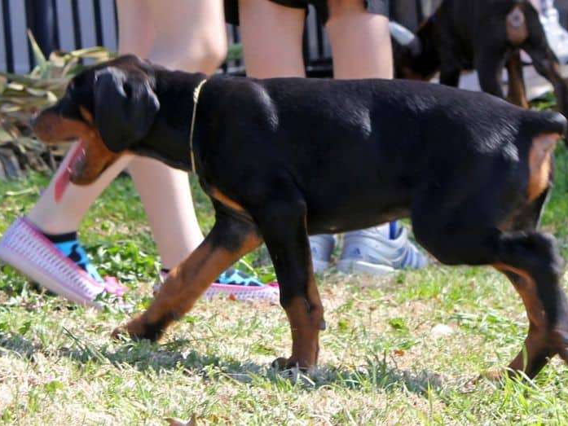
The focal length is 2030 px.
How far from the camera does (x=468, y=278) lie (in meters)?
9.05

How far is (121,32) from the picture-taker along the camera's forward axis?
25.9 ft

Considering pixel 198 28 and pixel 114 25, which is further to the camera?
pixel 114 25

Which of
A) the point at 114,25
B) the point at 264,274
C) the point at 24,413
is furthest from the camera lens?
the point at 114,25

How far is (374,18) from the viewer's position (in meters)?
8.65

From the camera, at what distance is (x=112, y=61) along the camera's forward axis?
21.1 ft

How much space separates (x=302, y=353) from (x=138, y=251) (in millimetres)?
3585

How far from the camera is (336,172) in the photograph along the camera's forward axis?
6.00m

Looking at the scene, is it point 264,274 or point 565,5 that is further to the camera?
point 565,5

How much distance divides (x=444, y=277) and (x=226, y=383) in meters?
3.62

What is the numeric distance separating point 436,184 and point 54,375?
120 cm

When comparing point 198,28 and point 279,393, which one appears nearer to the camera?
point 279,393

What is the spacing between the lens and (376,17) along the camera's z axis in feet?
28.4

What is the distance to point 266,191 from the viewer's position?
228 inches

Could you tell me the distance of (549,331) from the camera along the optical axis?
559cm

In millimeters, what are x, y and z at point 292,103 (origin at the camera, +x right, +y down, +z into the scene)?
(27, -329, 6074)

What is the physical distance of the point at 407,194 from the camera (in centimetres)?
594

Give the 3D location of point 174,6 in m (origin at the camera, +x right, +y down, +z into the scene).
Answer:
(-0.37, -0.71, 6.95)

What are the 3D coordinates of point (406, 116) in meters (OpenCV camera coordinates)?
(0.36, -0.28, 5.93)

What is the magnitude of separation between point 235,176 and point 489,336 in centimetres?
162

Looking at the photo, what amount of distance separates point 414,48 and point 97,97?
12229 mm

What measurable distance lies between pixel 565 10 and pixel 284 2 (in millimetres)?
12997

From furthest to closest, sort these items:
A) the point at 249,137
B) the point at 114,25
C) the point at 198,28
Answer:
the point at 114,25 → the point at 198,28 → the point at 249,137
